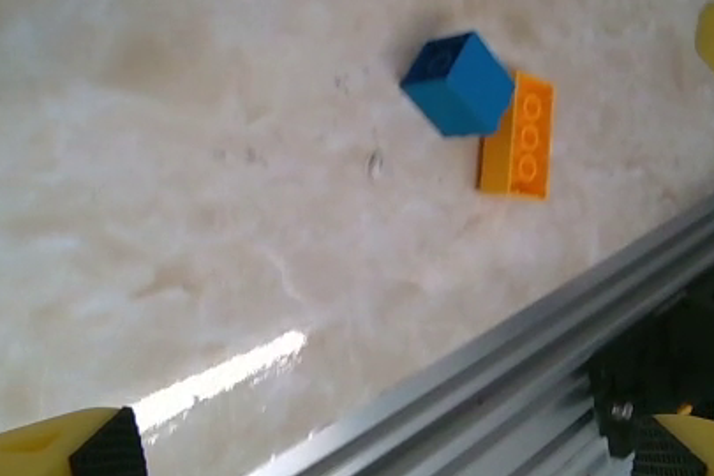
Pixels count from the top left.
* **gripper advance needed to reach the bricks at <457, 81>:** 9.2 inches.
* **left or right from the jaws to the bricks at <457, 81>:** Right.
